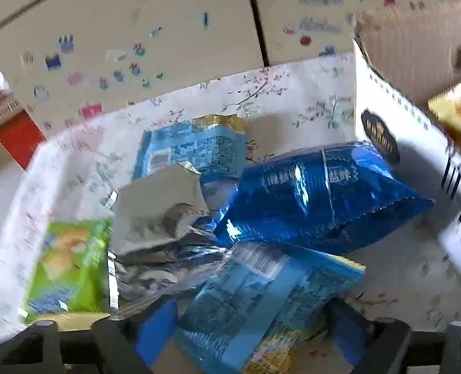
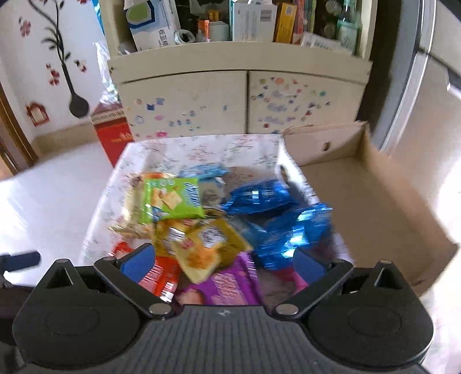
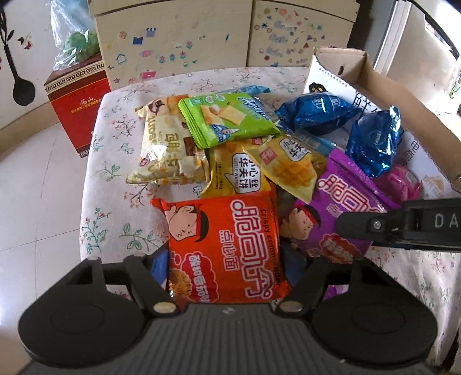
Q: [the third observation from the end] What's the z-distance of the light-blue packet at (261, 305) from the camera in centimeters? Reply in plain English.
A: 14.4 centimetres from the camera.
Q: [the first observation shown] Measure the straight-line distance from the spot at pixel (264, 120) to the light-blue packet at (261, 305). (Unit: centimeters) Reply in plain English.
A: About 16.4 centimetres apart.
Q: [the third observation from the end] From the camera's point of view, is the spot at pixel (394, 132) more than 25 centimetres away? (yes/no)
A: No
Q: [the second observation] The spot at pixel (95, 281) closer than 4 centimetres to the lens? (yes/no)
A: No
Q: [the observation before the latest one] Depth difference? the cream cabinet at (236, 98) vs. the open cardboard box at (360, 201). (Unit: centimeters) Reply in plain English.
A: It's 9.1 centimetres deeper.
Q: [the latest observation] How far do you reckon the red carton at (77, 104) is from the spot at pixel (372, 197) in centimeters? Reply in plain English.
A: Just about 65.9 centimetres.
